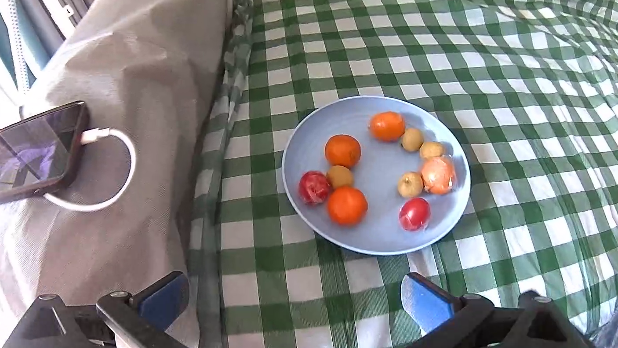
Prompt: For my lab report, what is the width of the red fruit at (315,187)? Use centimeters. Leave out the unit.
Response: 3.1

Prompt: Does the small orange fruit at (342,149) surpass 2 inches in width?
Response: no

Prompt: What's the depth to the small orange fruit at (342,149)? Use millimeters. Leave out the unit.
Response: 331

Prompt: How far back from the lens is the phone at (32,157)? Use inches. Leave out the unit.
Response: 7.4

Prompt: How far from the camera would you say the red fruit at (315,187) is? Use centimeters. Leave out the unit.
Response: 31.3

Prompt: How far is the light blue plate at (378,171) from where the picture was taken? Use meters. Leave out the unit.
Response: 0.344

